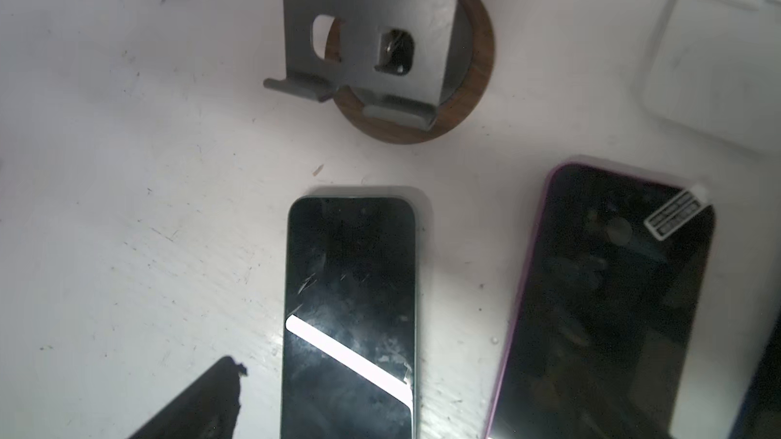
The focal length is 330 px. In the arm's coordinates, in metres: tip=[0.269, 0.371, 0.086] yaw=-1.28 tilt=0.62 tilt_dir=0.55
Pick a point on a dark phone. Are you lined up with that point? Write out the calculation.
Dark phone: pixel (778, 422)
Going straight down, the gripper lands at: (424, 310)
Error right in the picture ≈ 0.148 m
Error up in the picture ≈ -0.036 m
Picture right, in the arm's axes = (cos(yaw), sin(yaw)) = (cos(-1.28), sin(-1.28)) = (0.287, -0.958)
Picture up, in the arm's axes = (-sin(yaw), cos(yaw)) = (0.958, 0.287)
Move = error right × picture right + error up × picture up = 0.148 × (0.287, -0.958) + (-0.036) × (0.958, 0.287) = (0.008, -0.152) m
Goal = tip + move = (0.269, 0.371) + (0.008, -0.152) = (0.277, 0.219) m
Distance to move = √(0.008² + (-0.152)²) = 0.152 m
Lined up (within 0.02 m)? 0.152 ≥ 0.02, so no
